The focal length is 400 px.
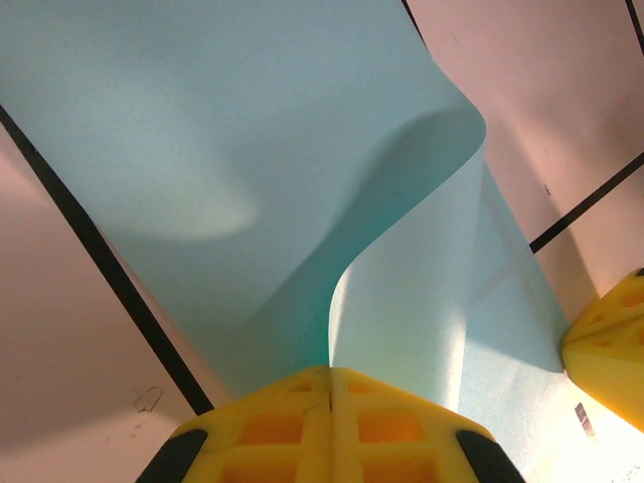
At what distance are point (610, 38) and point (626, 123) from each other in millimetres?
32

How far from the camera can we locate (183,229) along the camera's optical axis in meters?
0.090

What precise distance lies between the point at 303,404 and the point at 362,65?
86 mm

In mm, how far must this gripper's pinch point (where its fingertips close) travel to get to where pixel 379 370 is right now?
16

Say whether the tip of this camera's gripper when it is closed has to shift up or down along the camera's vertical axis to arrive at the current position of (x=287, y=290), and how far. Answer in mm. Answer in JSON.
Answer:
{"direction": "up", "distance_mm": 23}

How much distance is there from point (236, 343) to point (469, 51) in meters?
0.109

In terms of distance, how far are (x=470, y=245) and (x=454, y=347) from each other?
3.0cm

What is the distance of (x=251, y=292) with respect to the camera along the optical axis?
0.096 metres

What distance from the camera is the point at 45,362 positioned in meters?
0.080

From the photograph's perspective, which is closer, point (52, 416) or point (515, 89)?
point (52, 416)

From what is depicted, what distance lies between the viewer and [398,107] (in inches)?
4.40

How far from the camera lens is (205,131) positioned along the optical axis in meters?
0.092

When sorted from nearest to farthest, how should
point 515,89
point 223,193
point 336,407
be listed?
point 336,407
point 223,193
point 515,89

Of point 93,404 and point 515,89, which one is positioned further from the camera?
point 515,89

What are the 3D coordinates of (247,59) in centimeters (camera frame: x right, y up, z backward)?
(-1.8, 4.4, -9.6)

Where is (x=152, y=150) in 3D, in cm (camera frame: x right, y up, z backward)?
(-3.7, 2.1, -8.8)

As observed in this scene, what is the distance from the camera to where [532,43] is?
132 mm

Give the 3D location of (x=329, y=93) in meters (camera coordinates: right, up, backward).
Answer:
(0.002, 0.039, -0.104)

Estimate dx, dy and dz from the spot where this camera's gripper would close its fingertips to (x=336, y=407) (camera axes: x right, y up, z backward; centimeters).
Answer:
(0.2, 0.5, 2.2)

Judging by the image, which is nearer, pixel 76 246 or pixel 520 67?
pixel 76 246

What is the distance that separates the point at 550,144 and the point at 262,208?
0.103m

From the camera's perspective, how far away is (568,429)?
138mm

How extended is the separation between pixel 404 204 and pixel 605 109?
96mm

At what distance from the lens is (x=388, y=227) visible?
110mm

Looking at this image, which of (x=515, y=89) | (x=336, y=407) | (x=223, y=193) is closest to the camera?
(x=336, y=407)

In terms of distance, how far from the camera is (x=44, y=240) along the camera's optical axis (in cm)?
8.0

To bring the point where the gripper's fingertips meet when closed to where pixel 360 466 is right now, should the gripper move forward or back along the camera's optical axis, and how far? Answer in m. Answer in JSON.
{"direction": "back", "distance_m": 0.038}
